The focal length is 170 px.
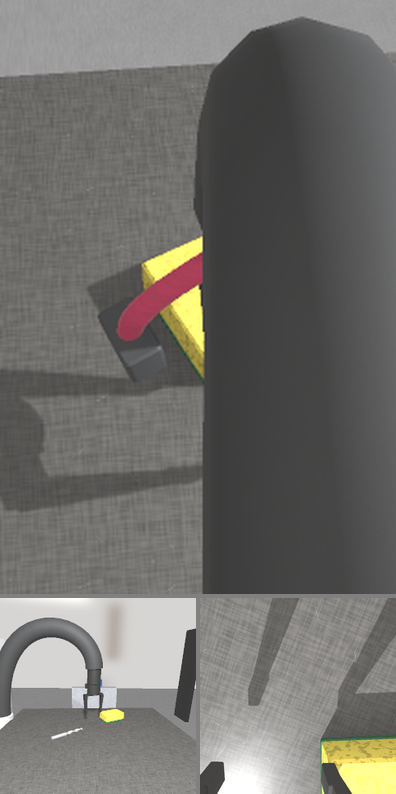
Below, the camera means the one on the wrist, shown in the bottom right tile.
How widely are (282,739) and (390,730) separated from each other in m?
0.091

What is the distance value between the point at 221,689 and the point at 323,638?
90mm

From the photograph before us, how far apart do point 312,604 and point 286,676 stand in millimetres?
56

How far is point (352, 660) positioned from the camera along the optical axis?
0.133m

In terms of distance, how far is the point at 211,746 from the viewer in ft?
0.456

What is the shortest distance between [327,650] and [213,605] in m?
0.092

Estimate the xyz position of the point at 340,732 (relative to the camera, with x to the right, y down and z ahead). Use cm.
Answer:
(3.5, 3.1, 14.2)

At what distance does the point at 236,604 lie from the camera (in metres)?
0.122

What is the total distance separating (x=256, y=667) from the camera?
130 millimetres

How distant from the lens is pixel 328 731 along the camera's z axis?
0.142m

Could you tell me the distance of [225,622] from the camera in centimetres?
12.3

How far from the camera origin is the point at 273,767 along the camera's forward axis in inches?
5.70

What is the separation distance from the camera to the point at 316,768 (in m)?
0.147

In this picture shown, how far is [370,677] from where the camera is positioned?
0.445ft

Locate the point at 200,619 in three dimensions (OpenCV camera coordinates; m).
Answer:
(-0.073, -0.057, 0.122)

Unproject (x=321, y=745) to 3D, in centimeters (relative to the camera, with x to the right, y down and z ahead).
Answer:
(1.9, 4.1, 13.8)
